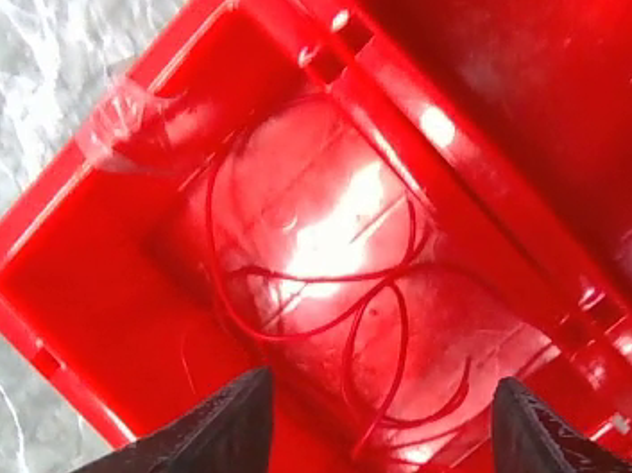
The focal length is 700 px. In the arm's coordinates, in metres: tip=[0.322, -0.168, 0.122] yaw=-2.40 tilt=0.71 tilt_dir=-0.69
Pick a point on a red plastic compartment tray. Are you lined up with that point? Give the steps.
Red plastic compartment tray: at (568, 131)
Where the gripper would land if lowered vertically: (431, 302)
Error right in the picture ≈ 0.045 m
Error up in the picture ≈ 0.060 m
Picture right, in the arm's axes = (cos(yaw), sin(yaw)) = (cos(-2.40), sin(-2.40)) = (-0.737, -0.675)
Picture up, in the arm's axes = (-sin(yaw), cos(yaw)) = (0.675, -0.737)
Move = error right * picture right + error up * picture up = 0.045 * (-0.737, -0.675) + 0.060 * (0.675, -0.737) = (0.007, -0.075) m
Target = tip + move = (0.322, -0.168) + (0.007, -0.075) = (0.329, -0.243) m
Distance to move = sqrt(0.007^2 + (-0.075)^2) = 0.075 m
Lined up (within 0.02 m)? 0.075 >= 0.02, so no
